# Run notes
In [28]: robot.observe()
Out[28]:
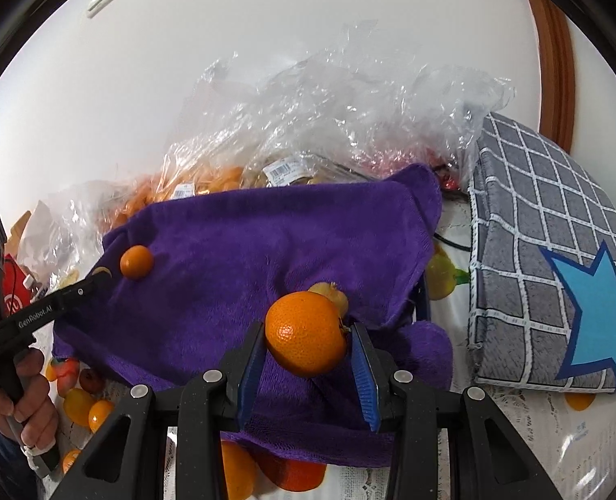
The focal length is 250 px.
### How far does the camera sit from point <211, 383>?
6.7 centimetres

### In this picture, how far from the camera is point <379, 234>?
20.7 centimetres

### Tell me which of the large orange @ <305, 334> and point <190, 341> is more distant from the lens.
Point <190, 341>

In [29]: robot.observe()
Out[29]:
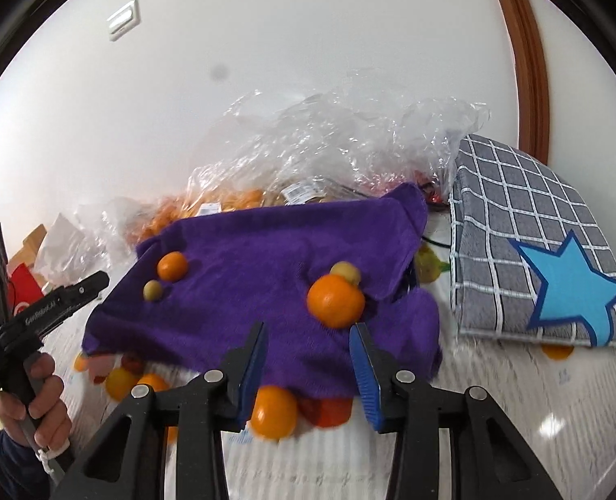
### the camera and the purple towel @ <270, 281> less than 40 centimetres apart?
Yes

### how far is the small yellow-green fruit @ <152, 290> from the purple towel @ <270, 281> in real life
14.6 centimetres

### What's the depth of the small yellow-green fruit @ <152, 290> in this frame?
25.2 centimetres

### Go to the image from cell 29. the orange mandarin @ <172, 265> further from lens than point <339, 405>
Yes

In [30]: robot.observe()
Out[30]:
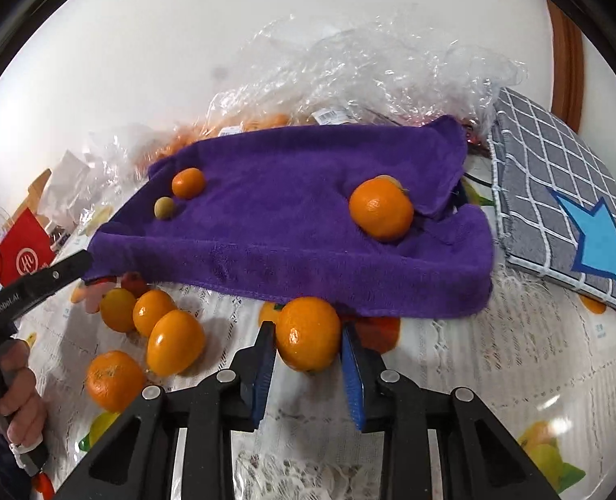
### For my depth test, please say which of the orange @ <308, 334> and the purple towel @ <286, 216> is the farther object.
The purple towel

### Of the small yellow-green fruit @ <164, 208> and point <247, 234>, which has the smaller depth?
Point <247, 234>

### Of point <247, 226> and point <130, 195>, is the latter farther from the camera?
Yes

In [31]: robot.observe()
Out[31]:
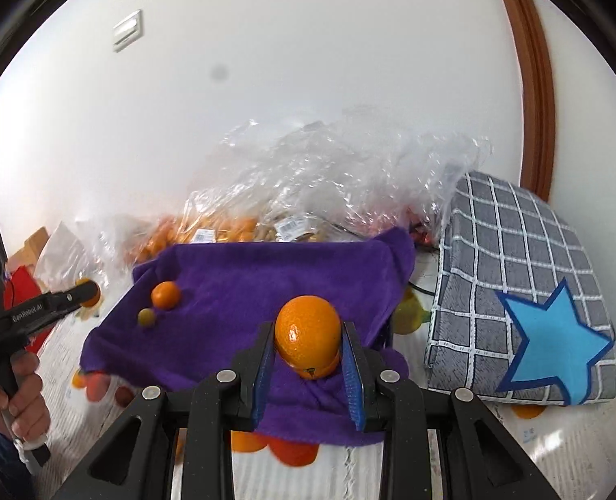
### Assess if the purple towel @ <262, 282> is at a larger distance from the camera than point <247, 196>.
No

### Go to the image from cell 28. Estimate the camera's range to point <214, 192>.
29.9 centimetres

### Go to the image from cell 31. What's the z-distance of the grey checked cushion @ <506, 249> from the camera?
22.8 centimetres

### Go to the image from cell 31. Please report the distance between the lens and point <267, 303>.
27.5 centimetres

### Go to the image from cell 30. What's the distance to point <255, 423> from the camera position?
6.1 centimetres

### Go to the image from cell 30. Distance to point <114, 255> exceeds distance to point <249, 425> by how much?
12.5 centimetres

